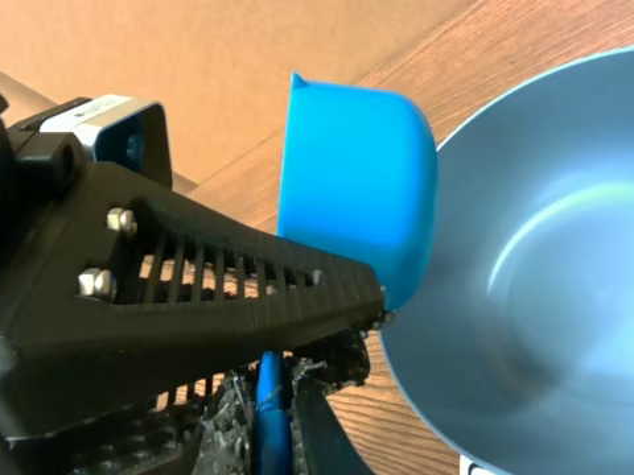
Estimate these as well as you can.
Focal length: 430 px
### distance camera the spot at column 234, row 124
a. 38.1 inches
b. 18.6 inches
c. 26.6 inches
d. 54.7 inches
c.

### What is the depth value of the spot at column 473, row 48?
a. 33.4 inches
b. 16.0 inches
b.

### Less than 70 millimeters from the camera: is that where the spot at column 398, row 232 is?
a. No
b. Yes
a.

